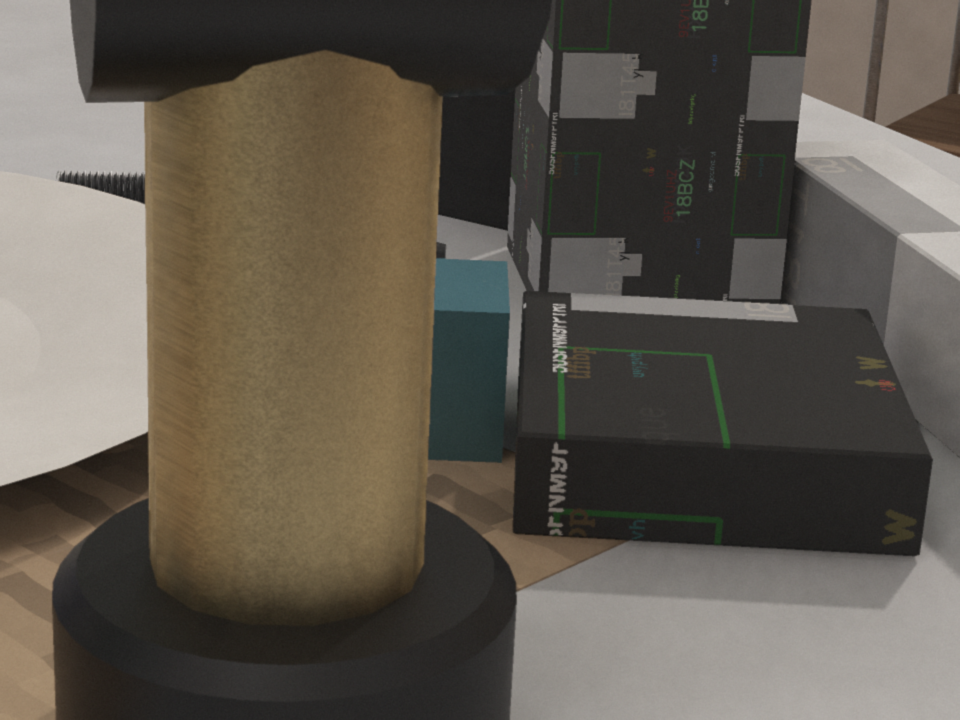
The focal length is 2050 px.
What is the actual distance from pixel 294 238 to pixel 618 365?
0.18 metres

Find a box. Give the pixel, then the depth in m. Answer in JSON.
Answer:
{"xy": [714, 426], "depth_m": 0.435}

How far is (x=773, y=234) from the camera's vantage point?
1.853ft

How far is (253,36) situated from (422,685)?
0.338 feet

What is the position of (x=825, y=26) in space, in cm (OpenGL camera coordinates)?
(49.9, 48.1, -296.0)

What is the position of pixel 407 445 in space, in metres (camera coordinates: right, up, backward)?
(-0.011, -0.013, -0.324)

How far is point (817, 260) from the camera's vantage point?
21.97 inches

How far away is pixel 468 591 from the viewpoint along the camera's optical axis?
336 millimetres

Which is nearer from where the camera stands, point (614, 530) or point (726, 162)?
point (614, 530)

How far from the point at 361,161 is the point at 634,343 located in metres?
0.19

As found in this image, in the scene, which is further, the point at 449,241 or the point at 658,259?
the point at 449,241

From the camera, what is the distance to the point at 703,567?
427 mm

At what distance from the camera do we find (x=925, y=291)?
498mm

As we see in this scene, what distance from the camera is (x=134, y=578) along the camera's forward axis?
0.34 m

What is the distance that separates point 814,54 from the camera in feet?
9.75

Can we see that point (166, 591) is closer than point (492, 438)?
Yes

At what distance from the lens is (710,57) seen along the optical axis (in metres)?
0.54

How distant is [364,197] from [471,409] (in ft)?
0.56
